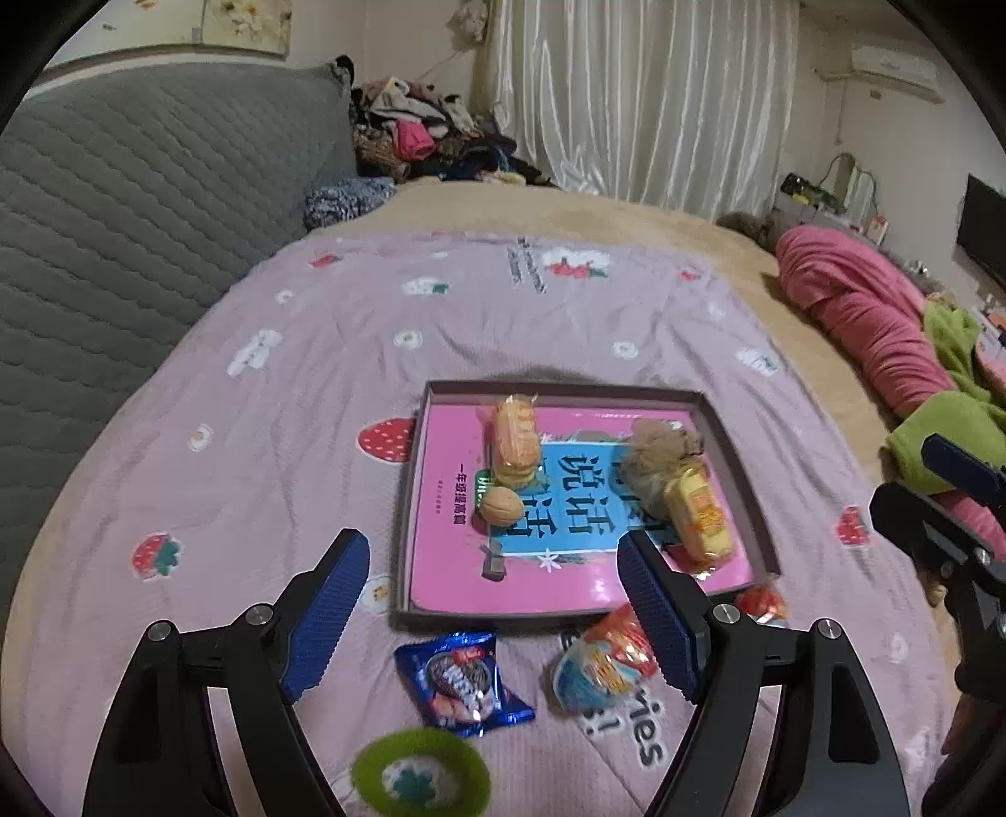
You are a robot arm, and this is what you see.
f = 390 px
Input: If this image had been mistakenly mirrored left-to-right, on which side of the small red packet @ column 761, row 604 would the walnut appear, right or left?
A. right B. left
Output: A
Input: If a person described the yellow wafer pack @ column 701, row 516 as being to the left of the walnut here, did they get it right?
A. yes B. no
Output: B
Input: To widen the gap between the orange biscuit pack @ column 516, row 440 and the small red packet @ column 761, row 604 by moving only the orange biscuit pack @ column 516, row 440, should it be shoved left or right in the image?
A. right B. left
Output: B
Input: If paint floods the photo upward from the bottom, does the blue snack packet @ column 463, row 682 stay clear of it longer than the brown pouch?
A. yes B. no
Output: B
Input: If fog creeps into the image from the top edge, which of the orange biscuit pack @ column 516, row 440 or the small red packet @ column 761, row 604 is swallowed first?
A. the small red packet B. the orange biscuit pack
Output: B
